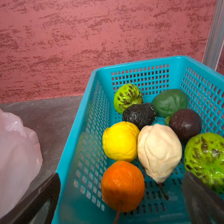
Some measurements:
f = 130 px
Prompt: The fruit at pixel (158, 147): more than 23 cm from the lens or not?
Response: nope

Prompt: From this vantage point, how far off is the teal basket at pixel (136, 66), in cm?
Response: 34.7 cm

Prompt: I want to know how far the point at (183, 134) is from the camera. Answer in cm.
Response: 21.9 cm

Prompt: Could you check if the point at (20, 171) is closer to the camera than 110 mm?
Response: nope

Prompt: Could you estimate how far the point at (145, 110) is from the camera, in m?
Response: 0.262 m

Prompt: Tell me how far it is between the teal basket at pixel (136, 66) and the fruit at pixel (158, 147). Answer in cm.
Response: 23.9 cm

